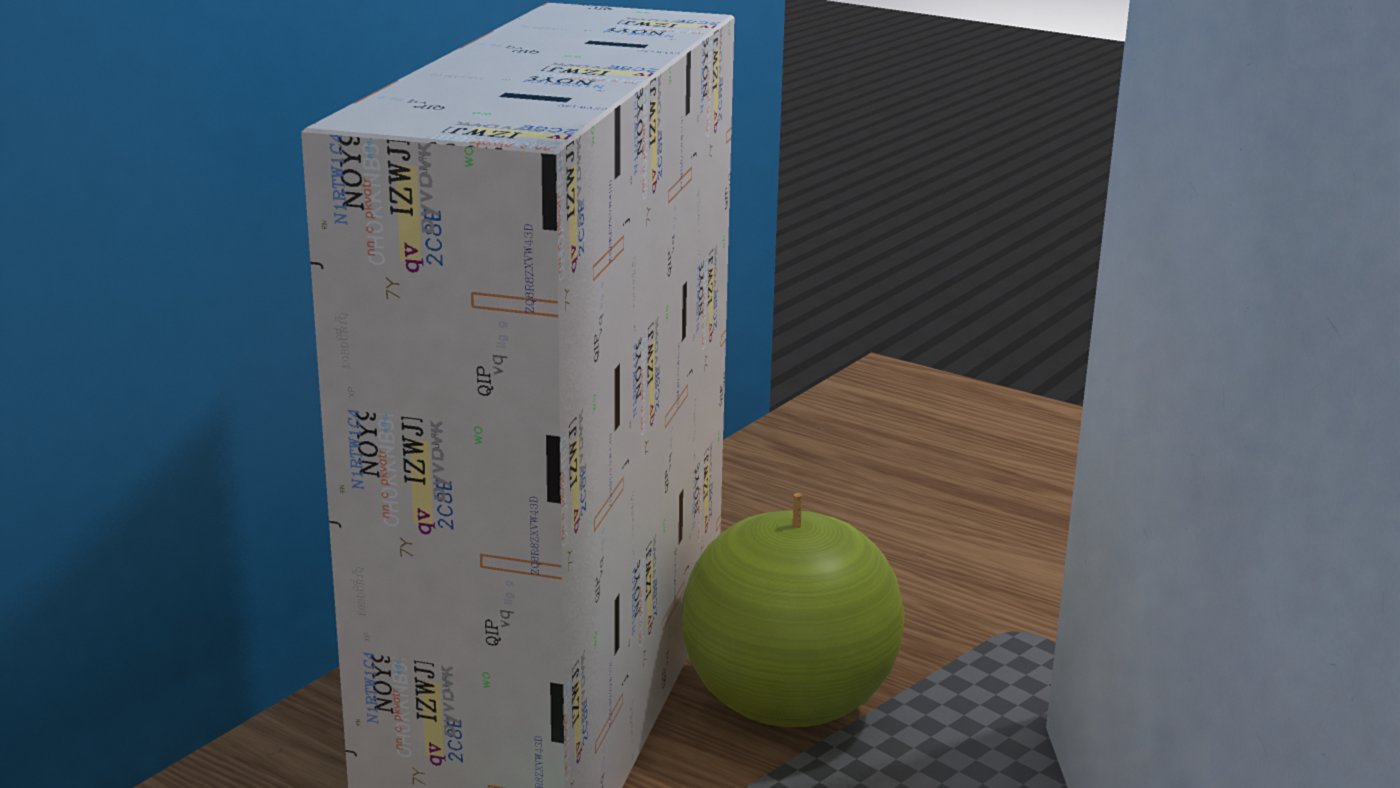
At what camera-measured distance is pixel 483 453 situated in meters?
0.40

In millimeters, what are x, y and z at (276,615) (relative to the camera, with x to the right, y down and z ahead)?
(-150, 78, 612)

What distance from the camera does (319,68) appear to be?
22.33 inches

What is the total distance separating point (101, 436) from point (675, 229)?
0.19m

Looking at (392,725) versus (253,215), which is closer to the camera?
(392,725)

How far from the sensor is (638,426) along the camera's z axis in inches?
18.14

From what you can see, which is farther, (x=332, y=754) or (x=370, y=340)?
(x=332, y=754)

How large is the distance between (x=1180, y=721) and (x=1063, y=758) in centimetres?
11.4

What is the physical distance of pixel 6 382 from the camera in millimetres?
497

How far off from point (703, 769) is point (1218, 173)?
0.23 m

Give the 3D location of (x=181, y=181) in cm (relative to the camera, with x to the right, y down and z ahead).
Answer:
(-15.9, -6.5, 53.1)

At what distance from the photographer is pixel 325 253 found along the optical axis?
39.1 cm

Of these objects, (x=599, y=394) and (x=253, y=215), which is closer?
(x=599, y=394)

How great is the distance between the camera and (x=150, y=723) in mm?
574

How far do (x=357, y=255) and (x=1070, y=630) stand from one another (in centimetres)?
23.2

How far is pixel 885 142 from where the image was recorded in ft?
12.48

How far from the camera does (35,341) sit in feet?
1.65

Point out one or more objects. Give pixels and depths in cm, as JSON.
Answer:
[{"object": "box", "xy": [522, 391], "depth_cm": 39.2}]
